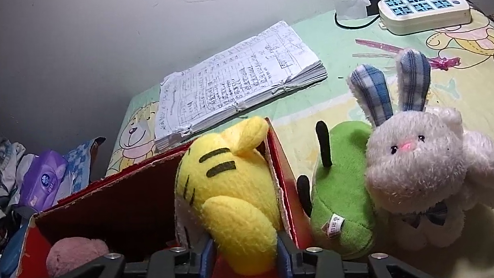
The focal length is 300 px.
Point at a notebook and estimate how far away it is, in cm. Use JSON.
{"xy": [237, 87], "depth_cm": 45.3}
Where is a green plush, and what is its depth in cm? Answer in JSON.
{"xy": [342, 191], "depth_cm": 22.4}
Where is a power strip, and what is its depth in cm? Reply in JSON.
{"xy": [422, 9], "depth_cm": 38.8}
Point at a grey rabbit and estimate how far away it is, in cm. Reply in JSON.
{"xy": [426, 179], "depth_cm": 16.3}
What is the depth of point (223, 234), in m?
0.122
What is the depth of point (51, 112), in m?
0.654
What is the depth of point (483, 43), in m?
0.331
